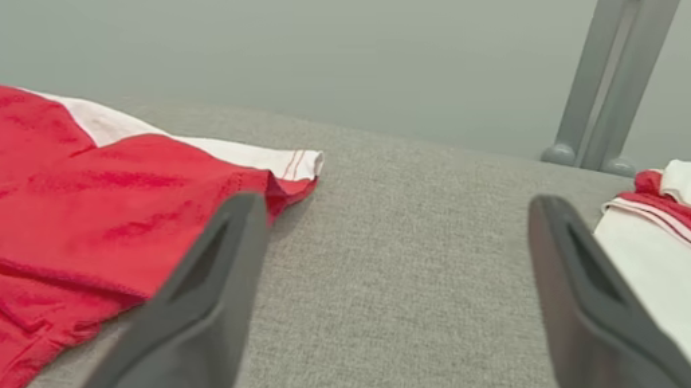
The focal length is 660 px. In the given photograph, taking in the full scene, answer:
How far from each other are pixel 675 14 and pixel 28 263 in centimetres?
65.5

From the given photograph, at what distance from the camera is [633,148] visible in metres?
0.751

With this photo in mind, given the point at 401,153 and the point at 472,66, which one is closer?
the point at 401,153

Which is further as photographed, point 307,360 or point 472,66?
point 472,66

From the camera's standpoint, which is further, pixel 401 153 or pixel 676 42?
pixel 676 42

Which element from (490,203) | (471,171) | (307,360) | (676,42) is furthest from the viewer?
(676,42)

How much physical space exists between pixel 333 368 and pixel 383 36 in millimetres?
534

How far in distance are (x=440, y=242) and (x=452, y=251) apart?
0.033ft

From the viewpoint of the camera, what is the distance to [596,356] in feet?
0.261

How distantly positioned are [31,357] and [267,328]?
0.090 meters

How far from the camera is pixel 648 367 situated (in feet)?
0.242

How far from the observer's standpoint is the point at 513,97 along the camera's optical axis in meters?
0.751

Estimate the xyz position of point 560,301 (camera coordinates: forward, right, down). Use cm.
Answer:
(8.9, 2.9, 1.5)

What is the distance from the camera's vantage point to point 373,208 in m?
0.367

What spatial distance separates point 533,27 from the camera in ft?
2.318

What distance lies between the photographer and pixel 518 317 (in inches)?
11.82

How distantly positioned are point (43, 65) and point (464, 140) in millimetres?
521

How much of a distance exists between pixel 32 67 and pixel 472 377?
736mm

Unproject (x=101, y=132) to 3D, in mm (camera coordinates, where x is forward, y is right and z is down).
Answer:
(379, -138, -35)

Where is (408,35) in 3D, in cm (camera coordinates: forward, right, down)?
(73.0, 7.2, -17.8)

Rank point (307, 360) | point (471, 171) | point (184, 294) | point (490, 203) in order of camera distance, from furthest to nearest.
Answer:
1. point (471, 171)
2. point (490, 203)
3. point (307, 360)
4. point (184, 294)

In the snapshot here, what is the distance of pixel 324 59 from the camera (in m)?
0.759

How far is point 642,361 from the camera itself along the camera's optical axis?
0.075 metres
